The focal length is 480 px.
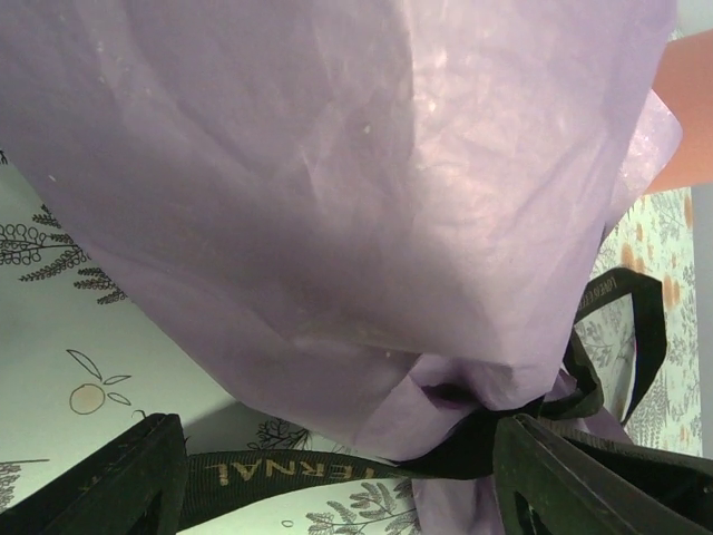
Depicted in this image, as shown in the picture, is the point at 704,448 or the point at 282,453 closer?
the point at 282,453

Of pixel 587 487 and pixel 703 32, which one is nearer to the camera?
pixel 587 487

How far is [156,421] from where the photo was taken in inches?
3.35

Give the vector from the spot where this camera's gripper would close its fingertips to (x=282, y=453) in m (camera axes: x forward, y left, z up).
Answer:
(0.064, 0.022, -0.028)

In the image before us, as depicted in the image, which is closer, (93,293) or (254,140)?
(254,140)

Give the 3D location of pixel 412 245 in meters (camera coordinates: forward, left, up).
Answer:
(0.080, -0.009, 0.004)

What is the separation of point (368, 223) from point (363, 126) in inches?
0.60

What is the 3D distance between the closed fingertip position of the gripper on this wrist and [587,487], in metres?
0.045

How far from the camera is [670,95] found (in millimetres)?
371

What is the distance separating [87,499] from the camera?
0.060 m

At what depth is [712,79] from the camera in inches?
13.94

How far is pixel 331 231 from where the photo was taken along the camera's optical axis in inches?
3.12

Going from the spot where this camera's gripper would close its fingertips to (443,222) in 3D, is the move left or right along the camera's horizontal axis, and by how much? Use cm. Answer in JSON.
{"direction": "right", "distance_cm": 1.7}

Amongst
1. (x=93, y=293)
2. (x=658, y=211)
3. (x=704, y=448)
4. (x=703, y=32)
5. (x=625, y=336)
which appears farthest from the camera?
(x=704, y=448)

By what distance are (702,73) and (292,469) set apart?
39.7 cm

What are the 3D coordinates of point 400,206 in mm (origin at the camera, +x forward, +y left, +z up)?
(77, -7, 10)

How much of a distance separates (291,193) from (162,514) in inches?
2.40

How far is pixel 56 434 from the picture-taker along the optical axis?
116 mm

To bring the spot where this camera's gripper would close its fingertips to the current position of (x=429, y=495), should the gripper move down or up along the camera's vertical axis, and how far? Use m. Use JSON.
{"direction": "down", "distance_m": 0.062}

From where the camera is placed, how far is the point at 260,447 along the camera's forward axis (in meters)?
0.159

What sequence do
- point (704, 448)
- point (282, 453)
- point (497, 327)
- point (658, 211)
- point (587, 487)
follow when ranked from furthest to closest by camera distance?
point (704, 448) > point (658, 211) > point (282, 453) > point (497, 327) > point (587, 487)

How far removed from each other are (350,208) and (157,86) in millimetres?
35

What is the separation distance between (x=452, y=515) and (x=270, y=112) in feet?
0.627

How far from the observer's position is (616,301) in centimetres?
43.0

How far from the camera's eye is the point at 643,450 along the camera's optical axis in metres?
0.169

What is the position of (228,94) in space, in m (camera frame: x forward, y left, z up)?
(0.071, 0.019, 0.026)
